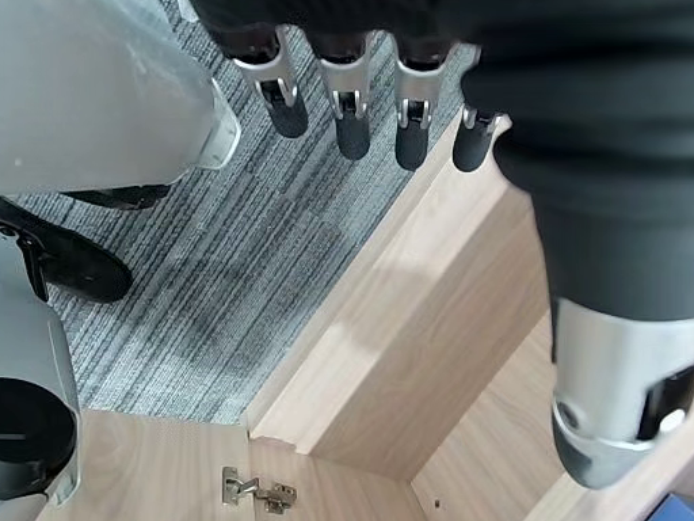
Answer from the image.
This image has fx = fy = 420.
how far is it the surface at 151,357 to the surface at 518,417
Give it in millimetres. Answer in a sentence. distance from the surface at 151,357 to the surface at 518,417 is roughly 537 millimetres
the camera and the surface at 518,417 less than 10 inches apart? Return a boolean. false
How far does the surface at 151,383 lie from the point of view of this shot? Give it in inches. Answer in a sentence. In camera coordinates, the surface at 151,383 has a depth of 23.9 inches.
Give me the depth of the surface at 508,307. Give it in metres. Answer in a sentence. From where the picture was taken, the surface at 508,307 is about 0.634 metres away.
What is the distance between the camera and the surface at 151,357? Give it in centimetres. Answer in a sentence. The surface at 151,357 lies at roughly 59.7 centimetres from the camera.
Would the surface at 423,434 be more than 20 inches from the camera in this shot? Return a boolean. true
